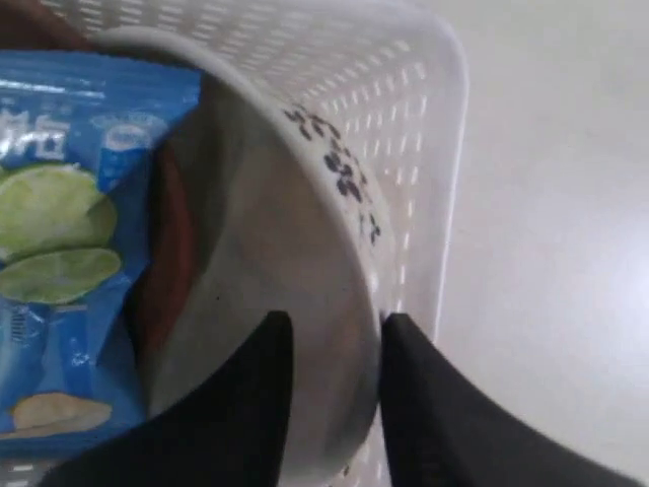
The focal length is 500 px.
I want the one farther from the camera, pixel (470,413) or pixel (486,368).
Answer: Pixel (486,368).
I want the one farther from the camera, pixel (507,378) or pixel (423,360).
Answer: Pixel (507,378).
the depth at pixel (547,347)?
Answer: 26.5 cm.
How far away from the viewer does pixel (491,185) sit?
Answer: 24.2 cm.
